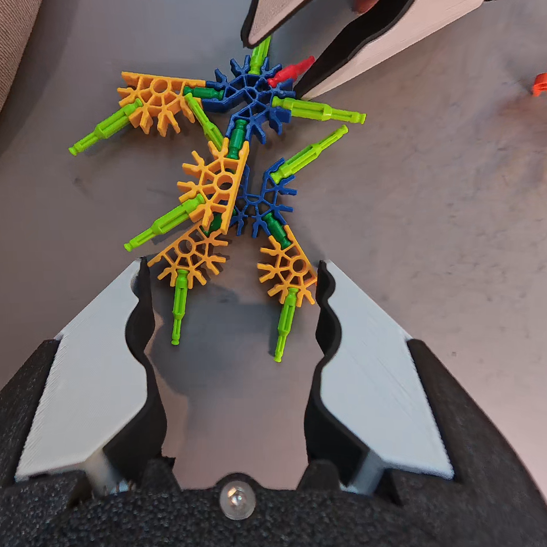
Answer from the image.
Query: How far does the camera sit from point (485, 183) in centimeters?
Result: 16.4cm
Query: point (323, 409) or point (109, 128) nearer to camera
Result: point (323, 409)
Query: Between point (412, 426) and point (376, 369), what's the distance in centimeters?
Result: 1.6cm
